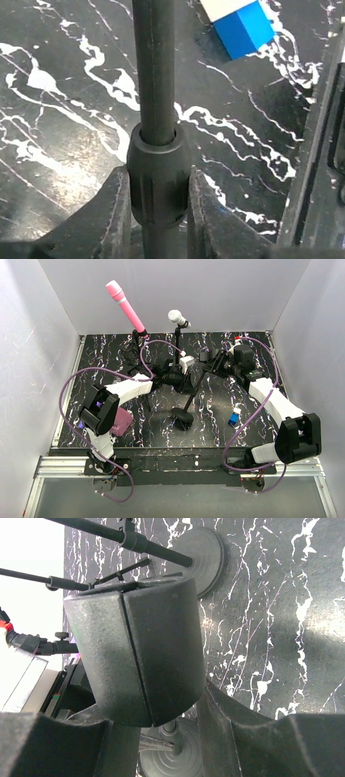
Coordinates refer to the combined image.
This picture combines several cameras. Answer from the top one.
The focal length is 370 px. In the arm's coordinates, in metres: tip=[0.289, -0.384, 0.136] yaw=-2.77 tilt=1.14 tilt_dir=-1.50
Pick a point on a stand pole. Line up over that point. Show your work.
Stand pole: pixel (151, 17)
Going straight down, the gripper lands at: (67, 185)
Offset right in the image ~ -0.035 m (measured parallel to the ground, though from here the point appears right of the landing spot)
Offset up in the image ~ 0.038 m
Image right, in the arm's axes = (cos(yaw), sin(yaw)) = (cos(-2.77), sin(-2.77)) = (-0.932, -0.363)
Image up, in the arm's axes = (-sin(yaw), cos(yaw)) = (0.363, -0.932)
Move = offset right * image right + offset up * image up = -0.035 * (-0.932, -0.363) + 0.038 * (0.363, -0.932) = (0.046, -0.023) m
Goal = tip + move = (0.289, -0.384) + (0.046, -0.023) = (0.335, -0.407) m
Length of the move = sqrt(0.046**2 + (-0.023)**2) = 0.051 m
Lined up before the move (within 0.02 m)? 0.051 >= 0.02, so no
